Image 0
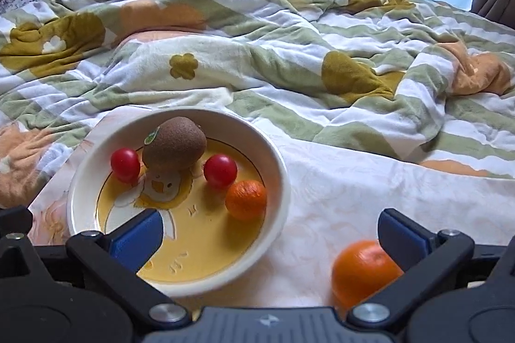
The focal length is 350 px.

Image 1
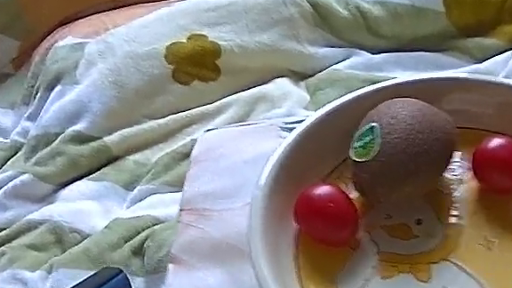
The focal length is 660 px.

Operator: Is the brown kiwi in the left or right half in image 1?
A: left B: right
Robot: B
